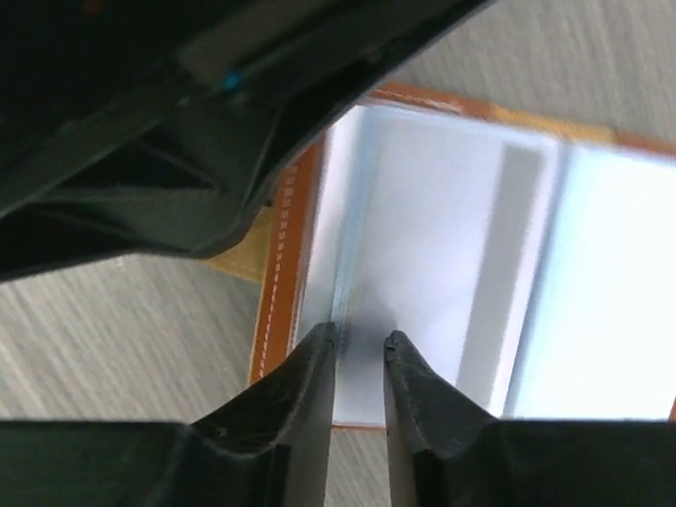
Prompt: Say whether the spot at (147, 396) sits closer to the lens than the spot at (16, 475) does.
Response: no

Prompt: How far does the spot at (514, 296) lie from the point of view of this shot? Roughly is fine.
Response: 6 inches

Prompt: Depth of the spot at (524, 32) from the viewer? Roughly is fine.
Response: 6 inches

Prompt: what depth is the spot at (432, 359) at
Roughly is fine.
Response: 6 inches

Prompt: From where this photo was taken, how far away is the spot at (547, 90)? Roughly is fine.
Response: 6 inches

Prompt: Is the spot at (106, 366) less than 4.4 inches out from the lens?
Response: no

